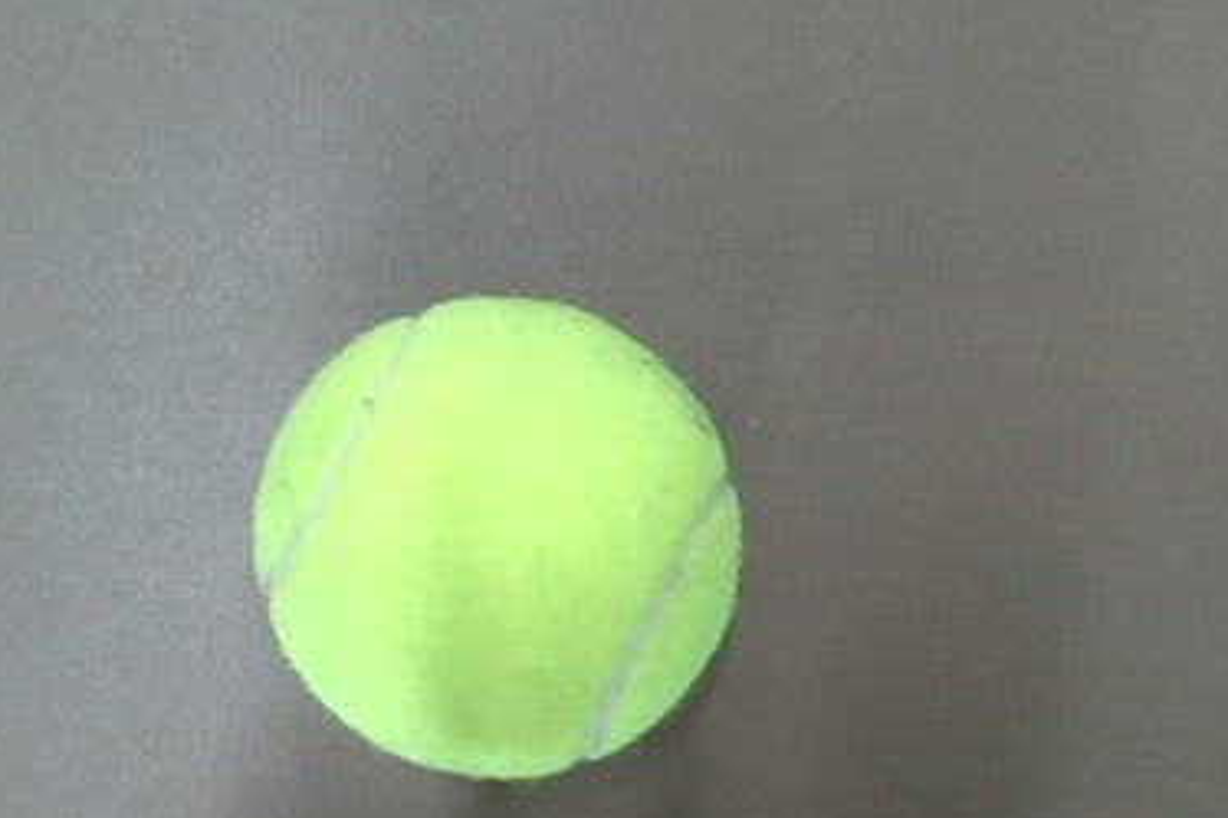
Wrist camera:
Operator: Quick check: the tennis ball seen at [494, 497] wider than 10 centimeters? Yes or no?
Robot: no
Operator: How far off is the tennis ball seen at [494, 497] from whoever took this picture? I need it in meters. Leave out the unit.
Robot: 0.155
